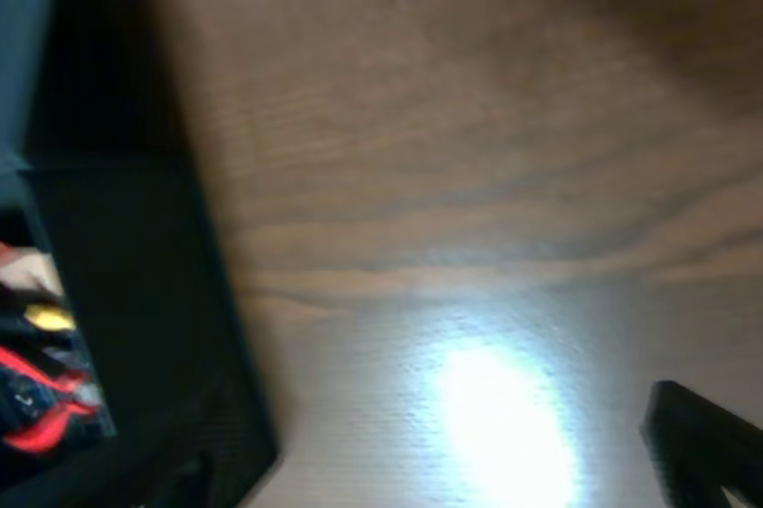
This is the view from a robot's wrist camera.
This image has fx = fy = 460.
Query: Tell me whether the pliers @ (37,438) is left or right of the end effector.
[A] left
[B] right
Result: A
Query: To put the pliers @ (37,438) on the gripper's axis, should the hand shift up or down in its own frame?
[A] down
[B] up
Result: A
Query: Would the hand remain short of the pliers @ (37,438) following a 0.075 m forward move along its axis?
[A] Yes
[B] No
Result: A
